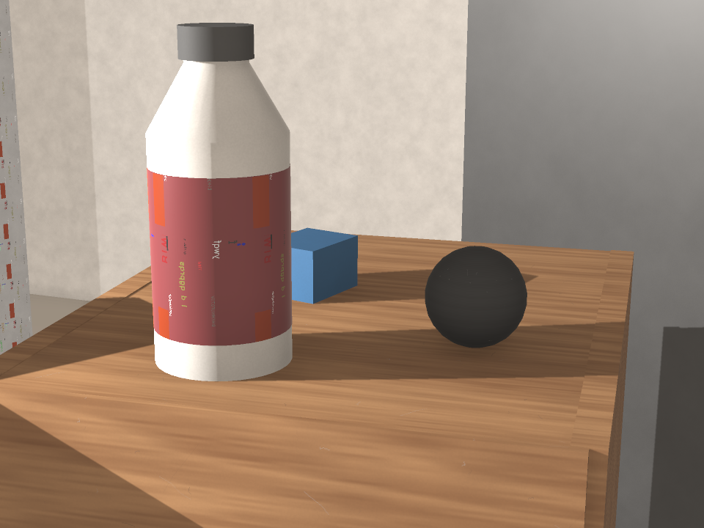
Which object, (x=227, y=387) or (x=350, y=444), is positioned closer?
(x=350, y=444)

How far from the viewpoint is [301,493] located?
0.430m

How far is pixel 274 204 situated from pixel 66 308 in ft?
12.863

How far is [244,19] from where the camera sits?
3839mm

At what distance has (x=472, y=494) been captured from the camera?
0.412m

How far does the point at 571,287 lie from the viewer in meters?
0.595

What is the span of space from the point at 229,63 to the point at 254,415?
135 millimetres

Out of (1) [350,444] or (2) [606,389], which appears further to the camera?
(2) [606,389]

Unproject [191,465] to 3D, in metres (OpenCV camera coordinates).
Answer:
(-0.061, 0.076, 0.439)

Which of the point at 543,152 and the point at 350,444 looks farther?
the point at 543,152

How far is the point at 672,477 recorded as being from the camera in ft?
2.955

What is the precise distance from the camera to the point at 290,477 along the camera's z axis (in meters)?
0.430

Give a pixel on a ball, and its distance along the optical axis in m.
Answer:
[476,296], 0.479 m

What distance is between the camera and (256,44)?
3846 mm

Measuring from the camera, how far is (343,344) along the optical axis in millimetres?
507

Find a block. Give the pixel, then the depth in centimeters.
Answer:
[323, 264], 56.8 centimeters

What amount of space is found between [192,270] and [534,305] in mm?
189

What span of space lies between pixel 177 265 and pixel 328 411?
84 millimetres

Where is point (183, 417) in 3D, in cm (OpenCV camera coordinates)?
(-6.3, 5.8, 43.5)
